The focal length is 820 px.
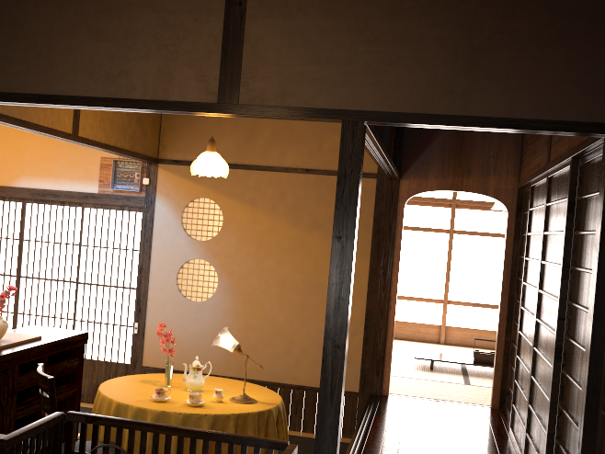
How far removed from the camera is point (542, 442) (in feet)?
16.1

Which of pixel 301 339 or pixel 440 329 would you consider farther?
pixel 440 329

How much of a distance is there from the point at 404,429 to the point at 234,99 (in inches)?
137

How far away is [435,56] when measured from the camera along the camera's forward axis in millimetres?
3713

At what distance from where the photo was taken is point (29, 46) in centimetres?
403

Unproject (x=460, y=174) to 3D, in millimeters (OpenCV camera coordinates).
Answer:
(1431, -480, 7510)

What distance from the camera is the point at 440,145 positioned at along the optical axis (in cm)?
754

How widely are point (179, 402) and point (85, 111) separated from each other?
7.82 feet

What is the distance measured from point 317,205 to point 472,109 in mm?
4085

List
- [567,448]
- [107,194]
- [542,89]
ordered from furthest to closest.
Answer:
[107,194]
[567,448]
[542,89]

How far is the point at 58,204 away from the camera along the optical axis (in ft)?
26.8

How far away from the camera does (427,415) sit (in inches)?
271

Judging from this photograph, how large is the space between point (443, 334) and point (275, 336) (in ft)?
14.7

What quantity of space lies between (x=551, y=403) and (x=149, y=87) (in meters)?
2.78

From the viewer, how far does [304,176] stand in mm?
7735

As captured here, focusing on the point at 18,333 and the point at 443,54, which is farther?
the point at 18,333

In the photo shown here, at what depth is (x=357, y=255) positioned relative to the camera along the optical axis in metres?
7.65

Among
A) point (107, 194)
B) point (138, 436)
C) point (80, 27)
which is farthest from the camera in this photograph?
point (107, 194)

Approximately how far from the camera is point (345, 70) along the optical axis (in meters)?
3.78

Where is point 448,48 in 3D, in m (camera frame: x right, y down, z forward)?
(0.65, -0.80, 3.70)

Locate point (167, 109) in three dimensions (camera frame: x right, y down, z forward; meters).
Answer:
(-0.65, -0.56, 3.90)

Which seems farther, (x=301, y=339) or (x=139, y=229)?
(x=139, y=229)

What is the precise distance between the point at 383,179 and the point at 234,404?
9.63 ft
